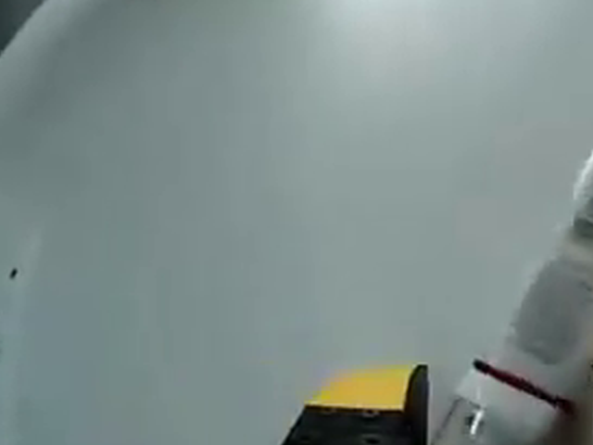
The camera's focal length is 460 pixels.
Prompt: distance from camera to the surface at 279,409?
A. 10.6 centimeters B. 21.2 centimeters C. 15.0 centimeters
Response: C

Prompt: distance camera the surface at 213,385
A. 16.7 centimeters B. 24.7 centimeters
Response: A

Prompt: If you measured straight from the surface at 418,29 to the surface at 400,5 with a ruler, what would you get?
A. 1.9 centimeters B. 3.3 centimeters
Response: B

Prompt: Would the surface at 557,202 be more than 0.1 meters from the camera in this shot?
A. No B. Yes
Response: B

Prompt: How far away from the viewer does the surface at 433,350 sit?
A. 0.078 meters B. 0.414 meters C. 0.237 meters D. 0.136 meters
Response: D

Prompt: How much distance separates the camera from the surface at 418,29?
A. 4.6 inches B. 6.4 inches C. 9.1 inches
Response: C

